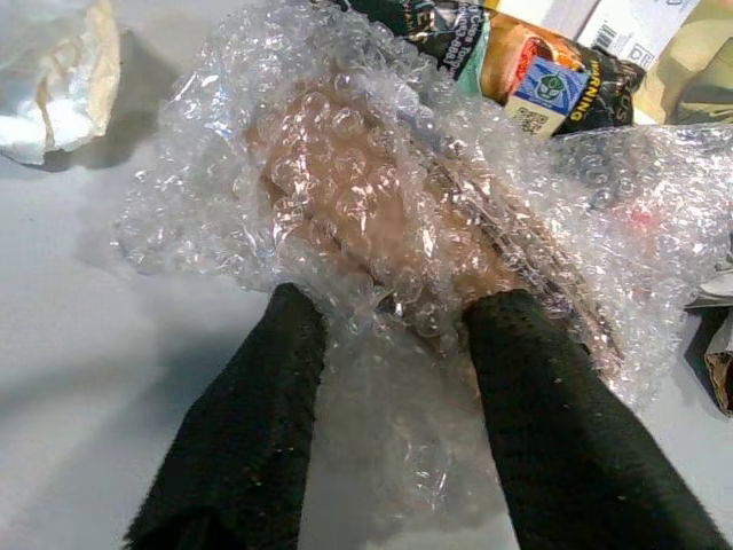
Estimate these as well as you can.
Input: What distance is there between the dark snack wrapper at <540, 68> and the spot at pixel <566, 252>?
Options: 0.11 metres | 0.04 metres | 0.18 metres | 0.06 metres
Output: 0.06 metres
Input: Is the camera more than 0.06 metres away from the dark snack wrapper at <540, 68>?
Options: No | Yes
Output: Yes
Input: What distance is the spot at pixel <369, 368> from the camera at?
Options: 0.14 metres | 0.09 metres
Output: 0.09 metres
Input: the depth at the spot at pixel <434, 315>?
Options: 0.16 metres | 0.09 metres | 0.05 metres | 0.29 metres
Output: 0.09 metres
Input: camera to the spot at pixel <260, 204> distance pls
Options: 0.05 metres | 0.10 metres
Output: 0.10 metres
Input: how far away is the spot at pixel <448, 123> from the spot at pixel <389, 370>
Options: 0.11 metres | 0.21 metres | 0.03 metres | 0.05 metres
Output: 0.05 metres
